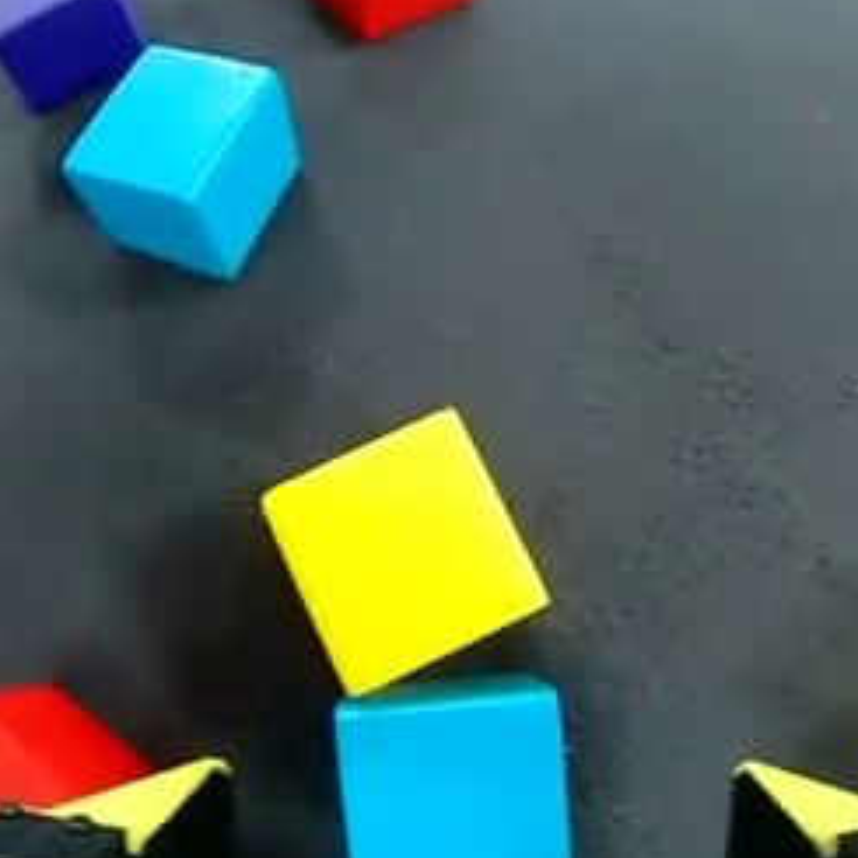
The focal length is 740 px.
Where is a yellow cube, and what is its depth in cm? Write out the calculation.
Location: (400, 548)
Endpoints: (354, 449), (451, 651)
Apparent size = √((451 − 354)² + (651 − 449)²) = 224 px
Real size ≈ 3.1 cm
Distance = focal length × real size ÷ apparent size = 740 × 3.1 ÷ 224 = 10.2 cm
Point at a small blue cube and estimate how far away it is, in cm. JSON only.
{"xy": [183, 162], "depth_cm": 10.6}
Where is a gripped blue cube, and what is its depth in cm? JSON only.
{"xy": [457, 765], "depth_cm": 9.5}
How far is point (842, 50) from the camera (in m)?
0.155
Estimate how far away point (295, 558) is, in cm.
9.8
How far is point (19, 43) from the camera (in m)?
0.114
